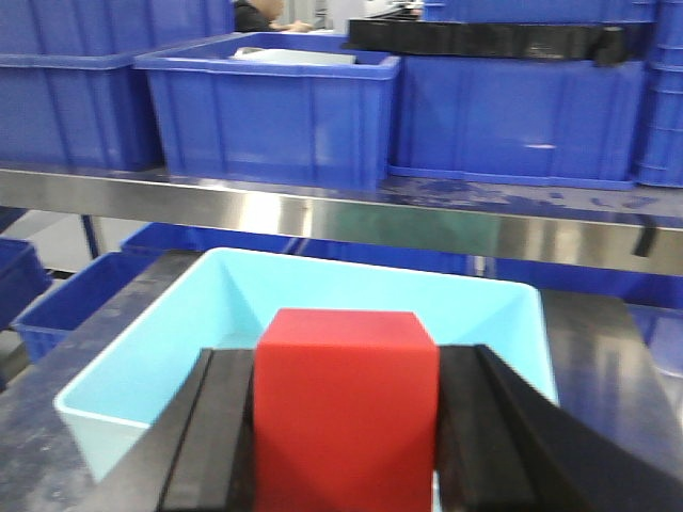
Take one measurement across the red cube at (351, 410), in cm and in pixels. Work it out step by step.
Physical size ≈ 3.4 cm
Edge pixels: (254, 410), (435, 410)
Size in the image = 435 − 254 = 181 px
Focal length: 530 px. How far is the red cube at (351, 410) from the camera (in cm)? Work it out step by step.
Depth = focal length × physical size ÷ size in the image = 530 × 3.4 ÷ 181 = 10.0 cm
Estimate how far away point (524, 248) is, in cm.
63.4
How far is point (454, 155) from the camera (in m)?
0.768
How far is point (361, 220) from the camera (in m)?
0.669
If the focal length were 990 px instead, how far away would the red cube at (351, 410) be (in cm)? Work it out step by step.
Depth = focal length × physical size ÷ size in the image = 990 × 3.4 ÷ 181 = 18.6 cm
